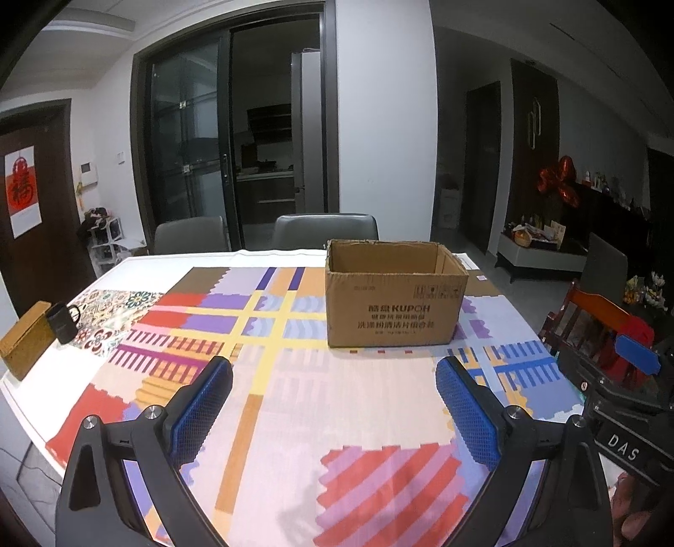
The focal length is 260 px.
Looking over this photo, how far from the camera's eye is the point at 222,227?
38.60 inches

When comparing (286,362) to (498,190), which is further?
(498,190)

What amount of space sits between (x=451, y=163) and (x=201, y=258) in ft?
11.895

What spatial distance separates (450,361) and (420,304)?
31.6 centimetres

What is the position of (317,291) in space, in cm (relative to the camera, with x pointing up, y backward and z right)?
(-1.4, -64.0, -4.0)

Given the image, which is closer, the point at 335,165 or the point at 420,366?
the point at 420,366

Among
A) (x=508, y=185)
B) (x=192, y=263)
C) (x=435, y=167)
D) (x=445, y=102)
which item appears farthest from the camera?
(x=445, y=102)

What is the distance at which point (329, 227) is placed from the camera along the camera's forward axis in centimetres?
89.3

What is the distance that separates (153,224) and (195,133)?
82.7 cm

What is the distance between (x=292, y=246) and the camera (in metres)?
0.899

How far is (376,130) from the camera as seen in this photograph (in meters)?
1.293

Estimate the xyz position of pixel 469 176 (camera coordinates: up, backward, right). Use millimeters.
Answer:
(1526, -3003, 1872)

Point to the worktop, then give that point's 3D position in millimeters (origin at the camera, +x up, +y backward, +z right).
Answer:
(139,263), at (95, -856, -809)

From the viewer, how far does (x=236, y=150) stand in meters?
3.375

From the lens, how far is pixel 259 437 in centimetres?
30.1

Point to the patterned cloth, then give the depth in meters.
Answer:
(270,404), 0.352 meters

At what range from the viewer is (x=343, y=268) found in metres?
0.536

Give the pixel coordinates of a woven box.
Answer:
(23, 339)

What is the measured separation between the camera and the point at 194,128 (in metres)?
1.383

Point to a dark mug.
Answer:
(63, 322)

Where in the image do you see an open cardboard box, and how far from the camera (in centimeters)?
(396, 312), 41.4 centimeters

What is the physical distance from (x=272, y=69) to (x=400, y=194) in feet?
9.745
